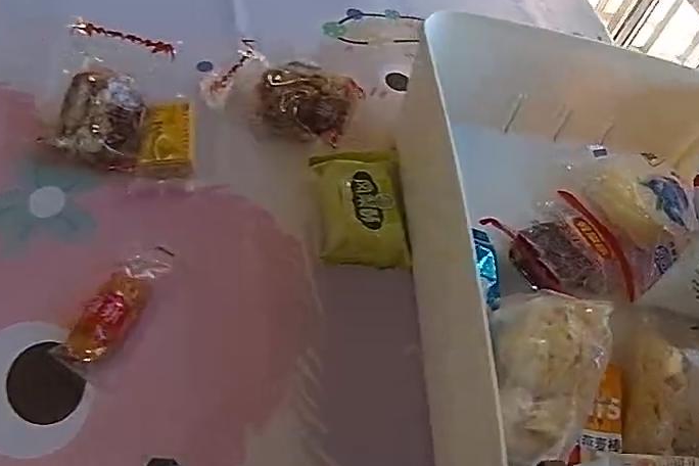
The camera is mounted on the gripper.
What does the green packet @ (361,213) measure across, in m?
The true width of the green packet @ (361,213) is 0.04 meters.
What is the direct line distance between the green packet @ (361,213) and the cream storage bin @ (503,101), in m?
Measured point to point, the green packet @ (361,213) and the cream storage bin @ (503,101) are 0.13 meters apart.
